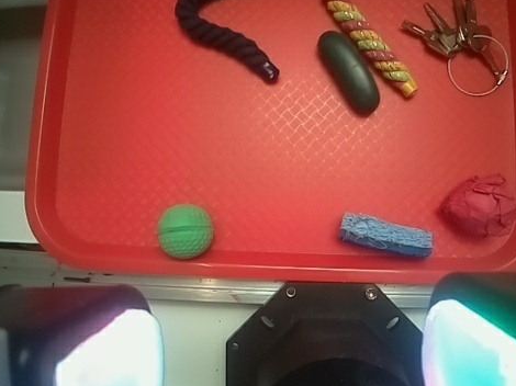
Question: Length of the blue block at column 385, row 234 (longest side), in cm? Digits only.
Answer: 6.6

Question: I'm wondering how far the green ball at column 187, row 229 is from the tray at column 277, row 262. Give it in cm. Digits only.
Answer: 6.9

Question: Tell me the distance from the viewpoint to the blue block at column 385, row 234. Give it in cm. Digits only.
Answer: 25.7

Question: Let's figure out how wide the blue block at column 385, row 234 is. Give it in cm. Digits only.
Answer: 2.0

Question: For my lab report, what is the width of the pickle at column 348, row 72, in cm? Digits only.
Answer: 2.6

